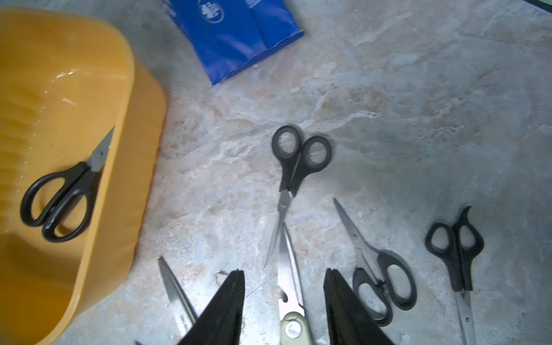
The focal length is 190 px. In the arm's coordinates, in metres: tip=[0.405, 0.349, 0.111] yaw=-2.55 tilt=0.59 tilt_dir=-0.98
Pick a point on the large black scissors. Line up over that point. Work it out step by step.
Large black scissors: at (300, 166)
Going straight down, the gripper lands at: (281, 236)
Gap right in the picture ≈ 0.020 m
Gap up in the picture ≈ 0.069 m
Picture right, in the arm's axes = (cos(yaw), sin(yaw)) = (cos(-2.55), sin(-2.55)) = (-0.830, -0.558)
Picture up, in the arm's axes = (-sin(yaw), cos(yaw)) = (0.558, -0.830)
Move = gap right × picture right + gap up × picture up = 0.020 × (-0.830, -0.558) + 0.069 × (0.558, -0.830) = (0.022, -0.068) m
Goal = tip + move = (0.405, 0.349) + (0.022, -0.068) = (0.427, 0.281) m
Length of the move = √(0.022² + (-0.068)²) = 0.071 m
Already lined up (within 0.02 m)? 0.071 ≥ 0.02, so no
